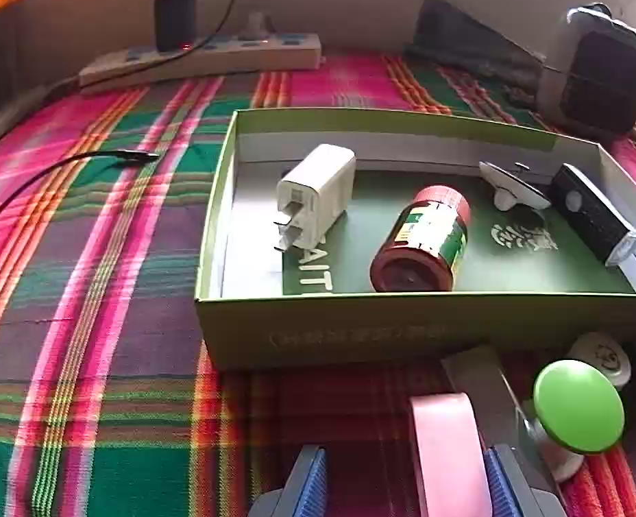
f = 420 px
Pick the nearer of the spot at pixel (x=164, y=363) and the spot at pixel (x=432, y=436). The spot at pixel (x=432, y=436)
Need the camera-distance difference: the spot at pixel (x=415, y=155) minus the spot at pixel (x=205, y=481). 134mm
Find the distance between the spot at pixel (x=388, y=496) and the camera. 113mm
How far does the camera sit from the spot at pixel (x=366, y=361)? 145mm
